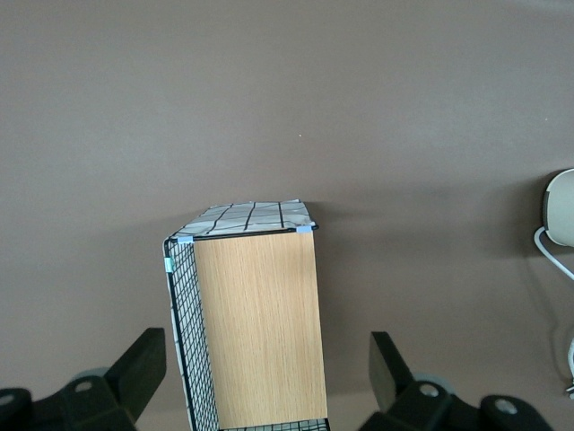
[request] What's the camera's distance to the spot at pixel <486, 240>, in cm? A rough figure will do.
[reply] ~59 cm.
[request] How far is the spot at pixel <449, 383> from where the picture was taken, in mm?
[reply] ~653 mm.
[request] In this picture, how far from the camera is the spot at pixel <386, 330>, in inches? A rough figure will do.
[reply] ~25 in.
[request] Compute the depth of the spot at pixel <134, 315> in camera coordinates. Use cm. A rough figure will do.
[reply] ~59 cm.
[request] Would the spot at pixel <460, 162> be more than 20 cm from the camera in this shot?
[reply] Yes.
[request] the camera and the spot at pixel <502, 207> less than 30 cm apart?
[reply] No.
